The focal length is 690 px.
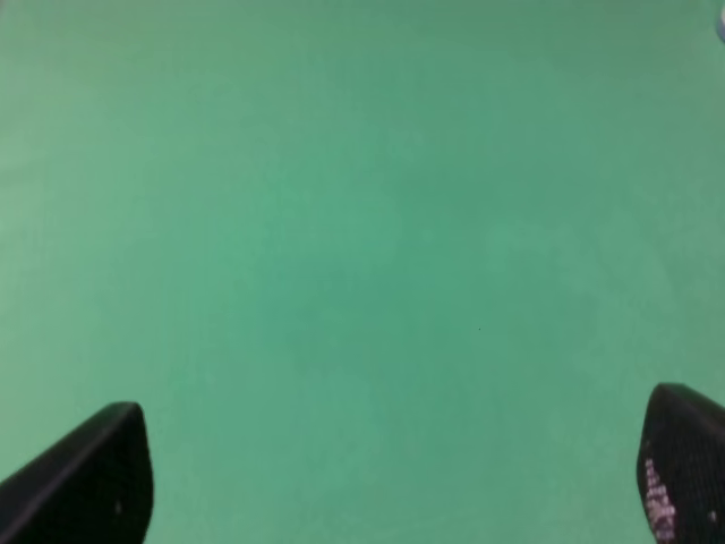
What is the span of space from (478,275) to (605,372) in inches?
3.43

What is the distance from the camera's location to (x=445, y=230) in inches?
16.65

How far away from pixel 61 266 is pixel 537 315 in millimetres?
276

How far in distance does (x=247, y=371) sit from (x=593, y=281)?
0.675ft

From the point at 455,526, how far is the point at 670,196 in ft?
0.822

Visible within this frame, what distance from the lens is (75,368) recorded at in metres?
0.370

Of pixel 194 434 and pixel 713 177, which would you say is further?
pixel 713 177

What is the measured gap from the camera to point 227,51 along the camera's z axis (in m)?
0.503

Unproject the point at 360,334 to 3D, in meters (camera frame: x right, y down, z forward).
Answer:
(0.000, 0.037, 0.384)

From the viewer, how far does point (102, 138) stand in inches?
17.97

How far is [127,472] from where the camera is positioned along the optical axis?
0.334 ft

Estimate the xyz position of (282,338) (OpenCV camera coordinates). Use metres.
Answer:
(-0.044, 0.039, 0.382)

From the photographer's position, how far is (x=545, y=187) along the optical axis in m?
0.443

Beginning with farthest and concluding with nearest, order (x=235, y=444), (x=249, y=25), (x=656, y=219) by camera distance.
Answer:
(x=249, y=25), (x=656, y=219), (x=235, y=444)

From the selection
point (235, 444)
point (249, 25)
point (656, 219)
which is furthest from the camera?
point (249, 25)

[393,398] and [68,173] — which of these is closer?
[393,398]

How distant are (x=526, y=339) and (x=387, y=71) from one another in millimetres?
224

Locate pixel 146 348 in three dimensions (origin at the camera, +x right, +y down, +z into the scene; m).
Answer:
(-0.117, 0.043, 0.377)

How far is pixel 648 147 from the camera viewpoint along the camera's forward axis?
46.2cm

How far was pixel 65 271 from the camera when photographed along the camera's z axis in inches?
15.83

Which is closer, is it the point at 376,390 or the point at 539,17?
the point at 376,390

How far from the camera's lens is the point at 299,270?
406 millimetres
